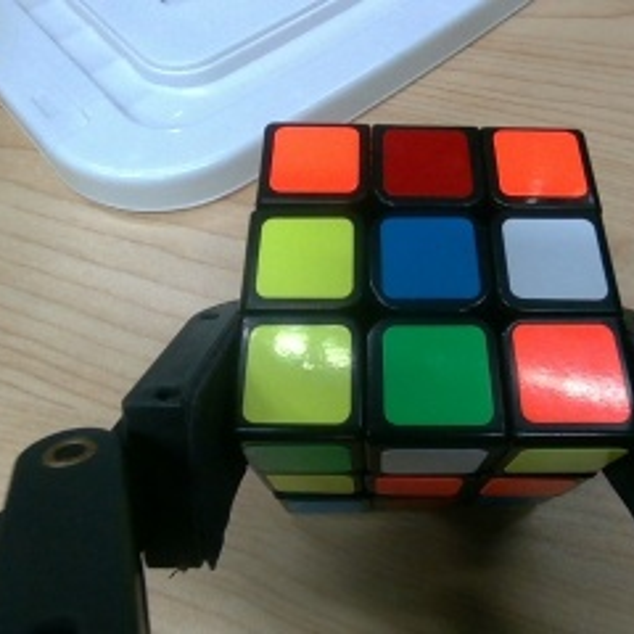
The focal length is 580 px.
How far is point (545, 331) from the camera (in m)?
0.076
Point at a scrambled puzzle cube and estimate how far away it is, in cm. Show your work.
Position in the image: (434, 376)
Endpoints: (244, 317), (622, 317)
Size in the image = 622 − 244 = 378 px
True size ≈ 5.0 cm
Depth = focal length × true size ÷ size in the image = 580 × 5.0 ÷ 378 = 7.7 cm
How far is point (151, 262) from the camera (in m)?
0.155
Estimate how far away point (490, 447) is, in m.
0.071
